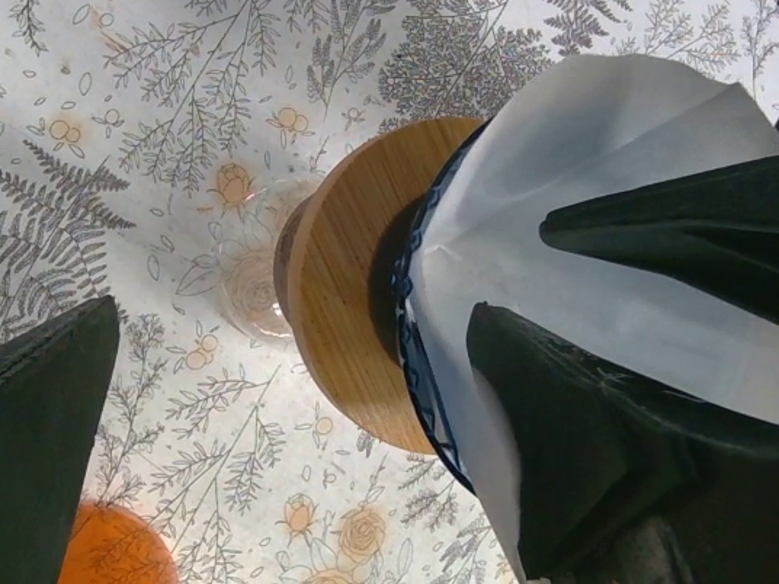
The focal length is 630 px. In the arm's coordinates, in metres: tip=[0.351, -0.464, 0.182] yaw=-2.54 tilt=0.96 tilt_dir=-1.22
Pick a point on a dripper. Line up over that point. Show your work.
Dripper: at (355, 279)
Where the gripper would land: (186, 293)
Offset right in the image ≈ 0.023 m
Offset up in the image ≈ 0.009 m
Image right, in the arm's axes = (cos(yaw), sin(yaw)) = (cos(-2.54), sin(-2.54)) = (-0.824, -0.566)
Image up, in the arm's axes = (-sin(yaw), cos(yaw)) = (0.566, -0.824)
Move = offset right · image right + offset up · image up = 0.023 · (-0.824, -0.566) + 0.009 · (0.566, -0.824) = (-0.014, -0.020) m
New position = tip + move = (0.351, -0.464) + (-0.014, -0.020) = (0.337, -0.484) m
Length of the move = √((-0.014)² + (-0.020)²) = 0.024 m
Already lined up (within 0.02 m)? 0.024 ≥ 0.02, so no
